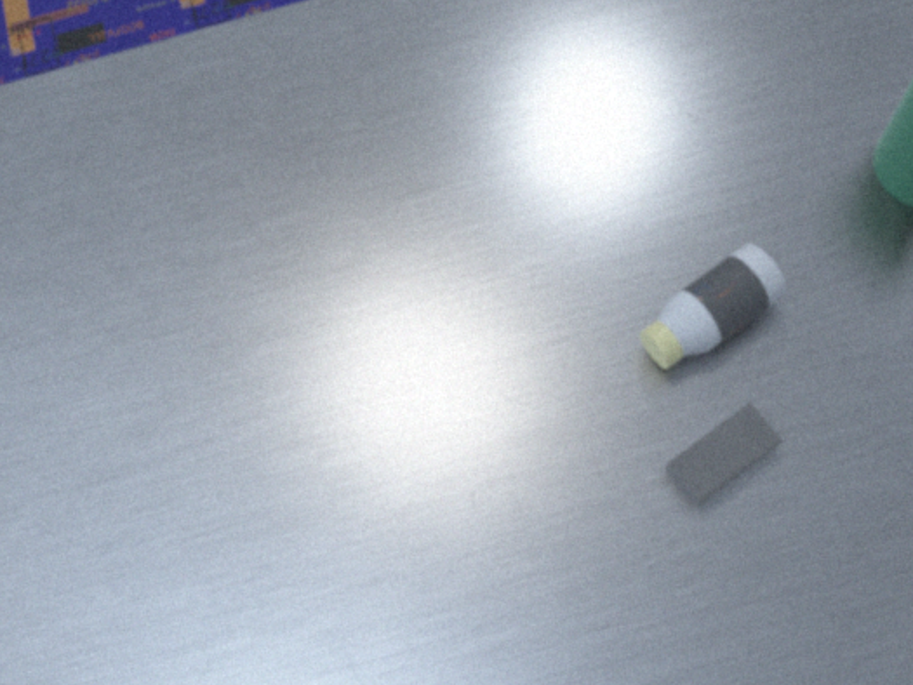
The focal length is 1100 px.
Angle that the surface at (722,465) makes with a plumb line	90 degrees
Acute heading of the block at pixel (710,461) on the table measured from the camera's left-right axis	35 degrees
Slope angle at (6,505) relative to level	0 degrees
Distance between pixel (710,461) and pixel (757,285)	12.0 cm
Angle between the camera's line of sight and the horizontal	70 degrees
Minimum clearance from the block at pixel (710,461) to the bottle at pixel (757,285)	4.4 cm
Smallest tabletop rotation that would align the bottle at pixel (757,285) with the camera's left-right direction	35 degrees
